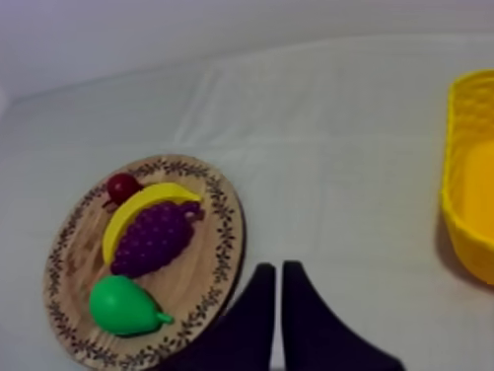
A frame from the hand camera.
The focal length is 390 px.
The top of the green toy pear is 5.8 centimeters above the table.
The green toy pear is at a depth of 34.2 centimeters.
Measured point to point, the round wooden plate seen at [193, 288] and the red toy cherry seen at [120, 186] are 17.3 centimeters apart.
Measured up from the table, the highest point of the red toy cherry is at 4.1 centimeters.
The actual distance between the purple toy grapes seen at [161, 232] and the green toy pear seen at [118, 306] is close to 9.4 centimeters.
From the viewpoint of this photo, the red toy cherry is 45.7 centimeters away.
